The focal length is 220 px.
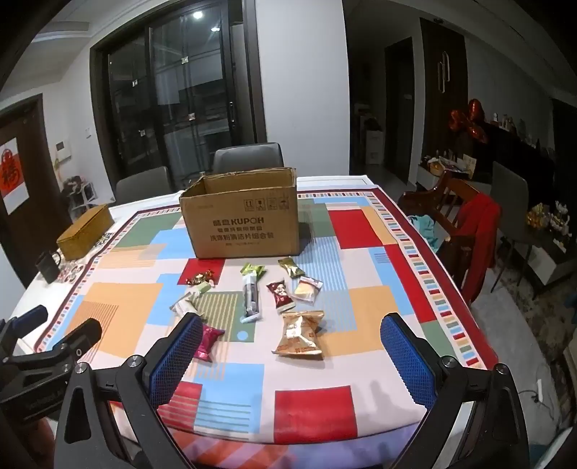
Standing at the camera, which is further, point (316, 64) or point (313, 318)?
point (316, 64)

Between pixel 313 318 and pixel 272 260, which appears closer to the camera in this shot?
pixel 313 318

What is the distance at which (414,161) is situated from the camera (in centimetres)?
236.1

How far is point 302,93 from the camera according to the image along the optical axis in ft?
4.055

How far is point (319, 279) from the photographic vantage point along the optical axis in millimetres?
412

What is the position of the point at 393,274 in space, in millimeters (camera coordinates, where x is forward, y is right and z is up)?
(403, 200, -50)

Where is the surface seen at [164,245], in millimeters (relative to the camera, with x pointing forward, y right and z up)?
(546, -352, 10)

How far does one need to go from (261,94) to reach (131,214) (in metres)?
1.129

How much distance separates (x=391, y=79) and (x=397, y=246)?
346.4 cm

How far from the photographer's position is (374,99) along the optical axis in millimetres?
3006

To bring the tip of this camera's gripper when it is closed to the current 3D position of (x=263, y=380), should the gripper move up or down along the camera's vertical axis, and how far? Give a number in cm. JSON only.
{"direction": "down", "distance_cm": 14.0}

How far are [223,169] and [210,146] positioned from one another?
2.247 ft

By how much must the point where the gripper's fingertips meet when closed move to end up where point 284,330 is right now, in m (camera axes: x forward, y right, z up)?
(0.171, -0.012, -0.080)

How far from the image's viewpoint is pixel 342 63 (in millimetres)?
1086

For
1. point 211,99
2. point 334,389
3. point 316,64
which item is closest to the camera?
point 334,389

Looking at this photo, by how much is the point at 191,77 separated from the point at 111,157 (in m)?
1.076

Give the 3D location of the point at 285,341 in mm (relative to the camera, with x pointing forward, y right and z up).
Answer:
(283, -8, -126)

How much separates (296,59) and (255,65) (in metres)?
0.278

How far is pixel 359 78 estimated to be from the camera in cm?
293.3

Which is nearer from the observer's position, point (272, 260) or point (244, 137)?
point (272, 260)

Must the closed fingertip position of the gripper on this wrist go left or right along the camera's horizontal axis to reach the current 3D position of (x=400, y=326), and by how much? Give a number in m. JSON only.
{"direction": "right", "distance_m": 0.048}

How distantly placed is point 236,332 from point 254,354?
0.052m

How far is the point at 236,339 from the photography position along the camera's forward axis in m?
0.316

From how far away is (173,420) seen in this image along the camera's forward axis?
0.654ft

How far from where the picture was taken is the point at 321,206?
0.647 meters

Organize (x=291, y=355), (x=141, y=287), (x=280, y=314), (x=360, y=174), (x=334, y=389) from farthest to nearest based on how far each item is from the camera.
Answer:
(x=360, y=174)
(x=141, y=287)
(x=280, y=314)
(x=291, y=355)
(x=334, y=389)

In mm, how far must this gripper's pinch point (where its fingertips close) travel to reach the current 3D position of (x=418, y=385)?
83
